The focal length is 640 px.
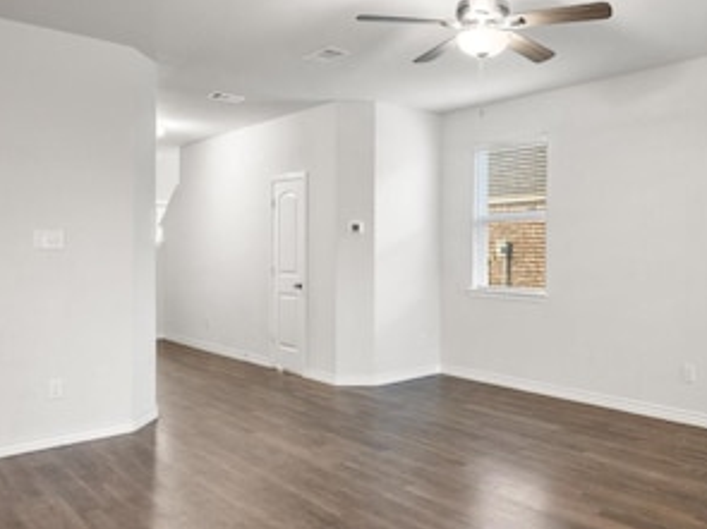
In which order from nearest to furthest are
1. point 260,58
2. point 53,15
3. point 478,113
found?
point 53,15, point 260,58, point 478,113

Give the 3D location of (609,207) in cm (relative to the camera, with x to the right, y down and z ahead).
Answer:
(210, -47, 499)

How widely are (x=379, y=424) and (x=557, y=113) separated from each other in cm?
302

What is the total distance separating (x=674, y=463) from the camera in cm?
364

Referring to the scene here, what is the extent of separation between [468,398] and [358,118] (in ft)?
9.04

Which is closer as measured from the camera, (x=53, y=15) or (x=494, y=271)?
(x=53, y=15)

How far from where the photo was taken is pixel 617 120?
4929mm

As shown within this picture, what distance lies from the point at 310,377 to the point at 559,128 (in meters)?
3.33

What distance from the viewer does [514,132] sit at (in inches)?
228

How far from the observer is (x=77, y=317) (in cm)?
448

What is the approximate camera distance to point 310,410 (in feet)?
16.9

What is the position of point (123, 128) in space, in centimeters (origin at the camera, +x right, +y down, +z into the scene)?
(-152, -93, 464)

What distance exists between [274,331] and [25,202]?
316 cm

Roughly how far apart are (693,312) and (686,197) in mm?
851

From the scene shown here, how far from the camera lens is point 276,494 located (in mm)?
3415

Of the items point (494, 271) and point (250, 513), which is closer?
point (250, 513)

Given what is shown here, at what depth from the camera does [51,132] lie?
14.3ft

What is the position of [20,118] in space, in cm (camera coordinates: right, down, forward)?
(-199, -89, 426)

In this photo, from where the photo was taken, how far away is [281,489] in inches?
137

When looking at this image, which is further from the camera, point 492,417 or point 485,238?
point 485,238

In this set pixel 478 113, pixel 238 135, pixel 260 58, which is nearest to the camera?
pixel 260 58

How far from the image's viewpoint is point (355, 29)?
4073 mm

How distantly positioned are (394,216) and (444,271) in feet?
2.67
